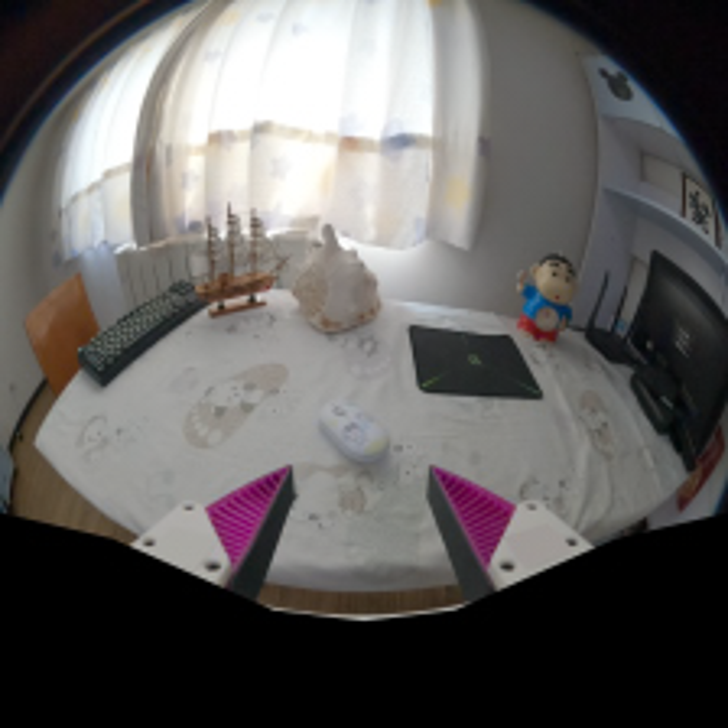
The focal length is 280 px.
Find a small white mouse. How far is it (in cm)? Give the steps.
Location: (355, 433)
Endpoints: (339, 445), (367, 417)
Apparent span = sqrt((367 - 339)**2 + (445 - 417)**2) = 40 px
Real span ~ 4.9 cm
Depth = focal length * real span / apparent span = 280 * 4.9 / 40 = 34.3 cm
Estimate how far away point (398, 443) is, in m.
0.353
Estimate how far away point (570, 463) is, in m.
0.330
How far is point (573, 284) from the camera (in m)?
0.508
